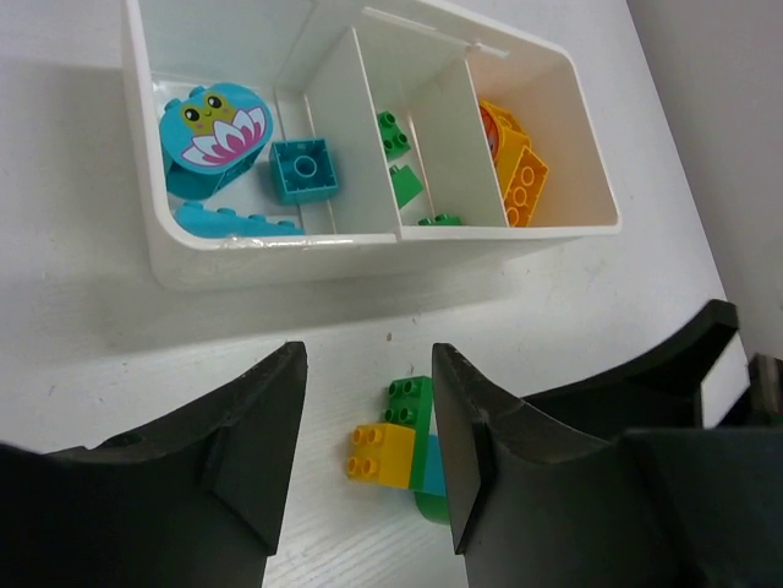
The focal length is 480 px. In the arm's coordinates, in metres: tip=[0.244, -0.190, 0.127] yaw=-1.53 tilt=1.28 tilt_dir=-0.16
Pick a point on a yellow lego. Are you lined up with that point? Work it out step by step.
Yellow lego: at (382, 459)
Where the gripper would land if lowered vertically: (251, 399)
Error right in the picture ~ 0.063 m
Error up in the picture ~ -0.030 m
Picture right, in the arm's axes = (cos(yaw), sin(yaw)) = (cos(-1.53), sin(-1.53)) = (0.041, -0.999)
Picture up, in the arm's axes = (-sin(yaw), cos(yaw)) = (0.999, 0.041)
Move = error right * picture right + error up * picture up = 0.063 * (0.041, -0.999) + (-0.030) * (0.999, 0.041) = (-0.027, -0.064) m
Target = tip + move = (0.244, -0.190) + (-0.027, -0.064) = (0.217, -0.254) m
Distance to move = sqrt((-0.027)**2 + (-0.064)**2) = 0.069 m
Lined up (within 0.02 m)? 0.069 >= 0.02, so no
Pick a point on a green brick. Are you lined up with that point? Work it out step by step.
Green brick: at (409, 409)
Where the gripper would land if lowered vertically: (251, 399)
Error right in the picture ~ 0.083 m
Error up in the picture ~ -0.002 m
Picture right, in the arm's axes = (cos(yaw), sin(yaw)) = (cos(-1.53), sin(-1.53)) = (0.041, -0.999)
Picture up, in the arm's axes = (-sin(yaw), cos(yaw)) = (0.999, 0.041)
Move = error right * picture right + error up * picture up = 0.083 * (0.041, -0.999) + (-0.002) * (0.999, 0.041) = (0.001, -0.083) m
Target = tip + move = (0.244, -0.190) + (0.001, -0.083) = (0.245, -0.273) m
Distance to move = sqrt(0.001**2 + (-0.083)**2) = 0.083 m
Lined up (within 0.02 m)? 0.083 >= 0.02, so no
